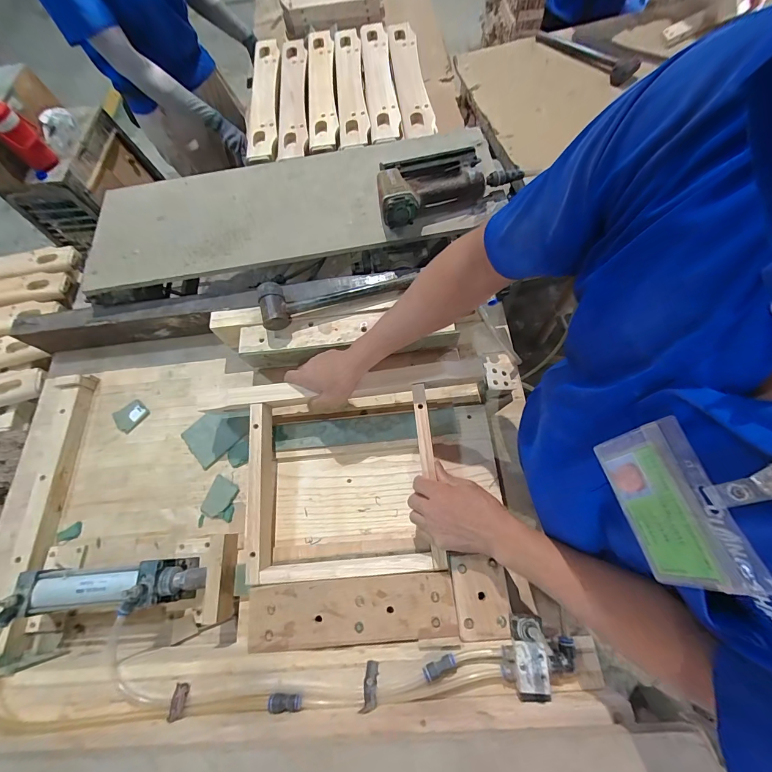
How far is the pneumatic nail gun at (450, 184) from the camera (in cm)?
68.0
